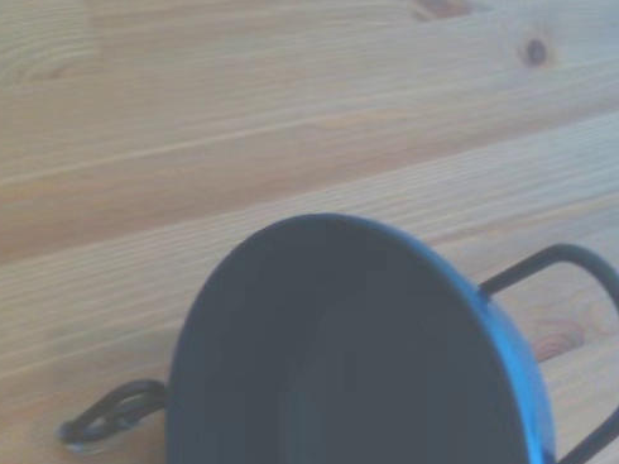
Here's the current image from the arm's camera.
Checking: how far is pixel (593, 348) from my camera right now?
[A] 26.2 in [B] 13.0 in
B
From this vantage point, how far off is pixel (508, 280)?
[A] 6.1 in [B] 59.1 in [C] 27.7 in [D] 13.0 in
D
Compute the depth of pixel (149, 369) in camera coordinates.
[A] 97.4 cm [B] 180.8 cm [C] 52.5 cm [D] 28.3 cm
D
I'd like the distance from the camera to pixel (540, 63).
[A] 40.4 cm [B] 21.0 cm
A
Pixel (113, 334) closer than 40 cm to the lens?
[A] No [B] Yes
B
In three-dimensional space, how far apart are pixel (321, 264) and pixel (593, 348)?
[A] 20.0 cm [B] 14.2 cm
B
